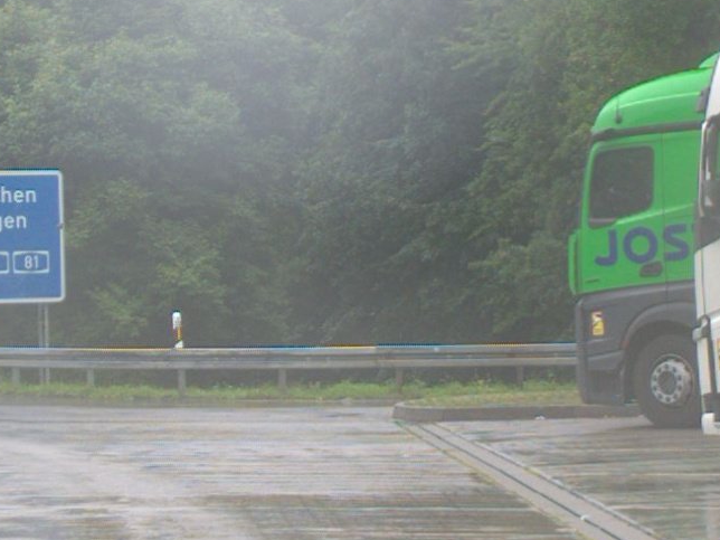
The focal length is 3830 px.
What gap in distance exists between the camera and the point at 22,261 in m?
66.5

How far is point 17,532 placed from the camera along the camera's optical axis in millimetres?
24393

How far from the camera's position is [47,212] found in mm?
66677

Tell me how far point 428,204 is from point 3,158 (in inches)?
463

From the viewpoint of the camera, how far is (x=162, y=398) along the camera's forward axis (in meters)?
59.5

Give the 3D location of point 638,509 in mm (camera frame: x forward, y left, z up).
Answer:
(27283, -1975, -1684)

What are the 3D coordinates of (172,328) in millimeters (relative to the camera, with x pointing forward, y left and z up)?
(70259, 3431, -1060)

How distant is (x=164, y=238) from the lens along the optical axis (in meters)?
70.9

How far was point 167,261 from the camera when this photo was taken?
70.7m

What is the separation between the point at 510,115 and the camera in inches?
3137

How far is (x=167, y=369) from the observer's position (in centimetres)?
7086

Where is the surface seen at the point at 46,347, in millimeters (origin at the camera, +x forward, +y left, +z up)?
(71805, 5896, -1436)

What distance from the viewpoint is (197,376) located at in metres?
71.8
